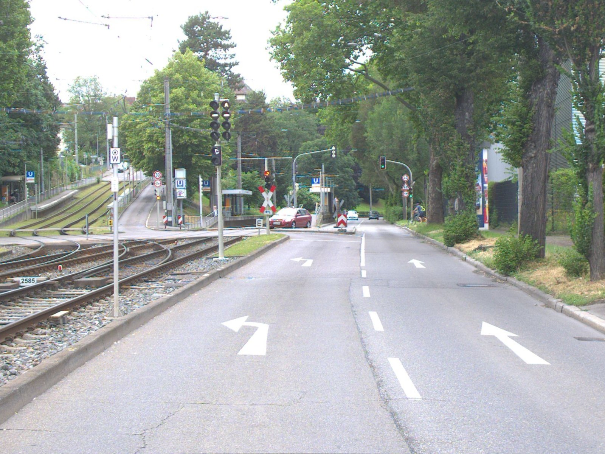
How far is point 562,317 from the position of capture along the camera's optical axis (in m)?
20.1

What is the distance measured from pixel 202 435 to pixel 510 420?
2.52 m

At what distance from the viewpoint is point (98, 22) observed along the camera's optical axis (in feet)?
97.2

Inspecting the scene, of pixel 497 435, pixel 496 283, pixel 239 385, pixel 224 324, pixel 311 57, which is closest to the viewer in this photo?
pixel 497 435

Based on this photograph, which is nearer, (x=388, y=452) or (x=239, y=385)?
(x=388, y=452)

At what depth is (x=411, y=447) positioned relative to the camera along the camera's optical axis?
8.62 meters

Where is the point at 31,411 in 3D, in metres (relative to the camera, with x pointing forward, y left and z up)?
(9.55, 2.00, -1.36)

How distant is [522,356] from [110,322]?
5.63 meters

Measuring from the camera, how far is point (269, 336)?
16.0 m

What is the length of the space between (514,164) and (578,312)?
30.1 feet

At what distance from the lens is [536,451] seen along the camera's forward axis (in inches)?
335

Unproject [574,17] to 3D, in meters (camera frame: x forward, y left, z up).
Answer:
(21.92, -4.60, 3.51)

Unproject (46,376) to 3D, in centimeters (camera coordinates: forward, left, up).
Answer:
(1062, 210, -122)

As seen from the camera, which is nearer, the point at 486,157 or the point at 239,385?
the point at 239,385

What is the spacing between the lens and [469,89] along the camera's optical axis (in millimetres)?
45387

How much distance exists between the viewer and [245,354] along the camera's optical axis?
14.0m

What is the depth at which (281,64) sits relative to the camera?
6938cm

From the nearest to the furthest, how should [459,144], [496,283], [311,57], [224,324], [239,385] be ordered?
[239,385], [224,324], [496,283], [459,144], [311,57]

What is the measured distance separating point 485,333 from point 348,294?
269 inches

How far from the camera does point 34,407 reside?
9.60 meters

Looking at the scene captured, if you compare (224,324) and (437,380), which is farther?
(224,324)

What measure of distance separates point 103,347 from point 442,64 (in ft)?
112

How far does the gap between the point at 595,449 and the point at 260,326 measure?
918 cm
